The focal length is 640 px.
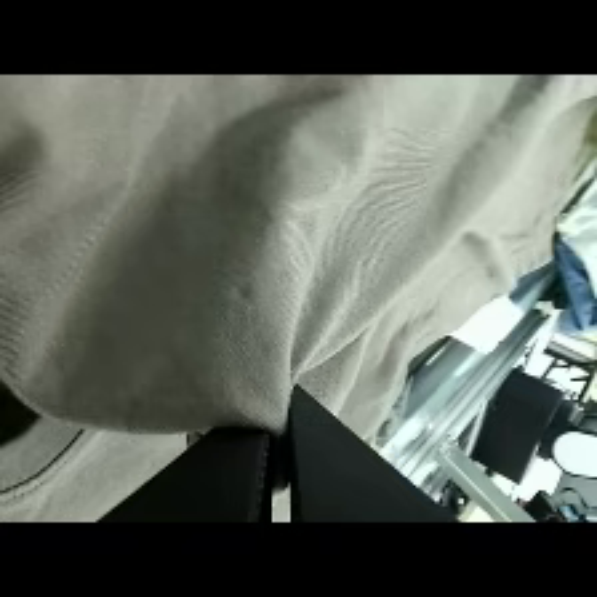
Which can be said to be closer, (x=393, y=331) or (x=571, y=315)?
(x=393, y=331)

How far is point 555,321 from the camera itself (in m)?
0.991

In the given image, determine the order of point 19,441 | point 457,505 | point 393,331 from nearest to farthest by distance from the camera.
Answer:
point 19,441
point 393,331
point 457,505

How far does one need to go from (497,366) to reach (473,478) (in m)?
0.196

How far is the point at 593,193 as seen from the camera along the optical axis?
705 millimetres

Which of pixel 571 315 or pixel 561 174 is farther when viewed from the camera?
pixel 571 315

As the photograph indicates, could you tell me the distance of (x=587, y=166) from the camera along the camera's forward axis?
0.700m

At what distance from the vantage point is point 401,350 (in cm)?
45.5

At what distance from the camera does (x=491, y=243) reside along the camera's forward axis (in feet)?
1.740

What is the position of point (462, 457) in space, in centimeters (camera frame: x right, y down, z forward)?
(20.0, 16.1, 69.3)

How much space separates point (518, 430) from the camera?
2.613ft

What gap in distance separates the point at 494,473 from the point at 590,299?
268mm

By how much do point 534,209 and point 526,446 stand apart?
32.7 cm

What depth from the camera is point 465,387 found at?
0.746 metres

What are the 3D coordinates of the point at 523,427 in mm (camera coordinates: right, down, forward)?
(304, 147, 792)

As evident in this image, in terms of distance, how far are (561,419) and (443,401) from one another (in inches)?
7.67

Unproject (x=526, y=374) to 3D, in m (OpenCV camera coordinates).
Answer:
(0.325, 0.086, 0.836)

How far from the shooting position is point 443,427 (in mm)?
715

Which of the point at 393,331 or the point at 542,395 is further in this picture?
the point at 542,395

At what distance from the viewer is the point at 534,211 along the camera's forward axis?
0.620 meters

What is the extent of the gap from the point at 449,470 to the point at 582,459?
18.3 centimetres

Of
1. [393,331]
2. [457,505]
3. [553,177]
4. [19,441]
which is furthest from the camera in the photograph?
[457,505]

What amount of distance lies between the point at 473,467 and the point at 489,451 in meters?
0.170
